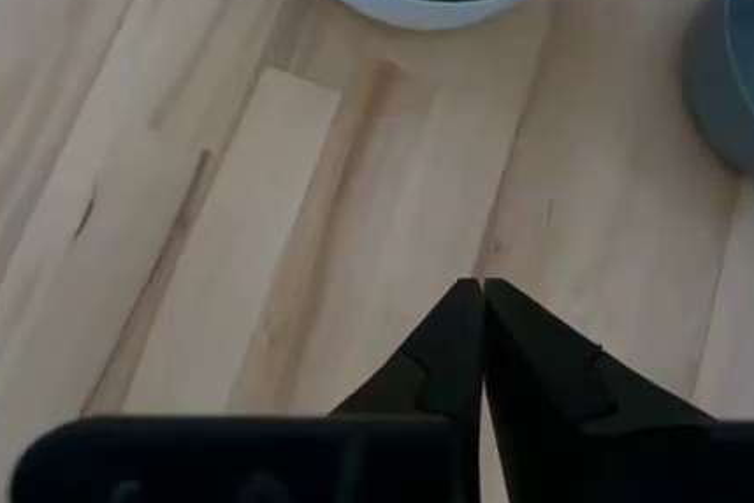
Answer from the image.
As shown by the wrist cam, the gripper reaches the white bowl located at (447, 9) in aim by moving up.
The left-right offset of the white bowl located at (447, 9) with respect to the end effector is 4 millimeters to the left.
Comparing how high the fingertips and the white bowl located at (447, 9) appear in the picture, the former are lower.
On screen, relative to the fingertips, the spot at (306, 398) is lower.
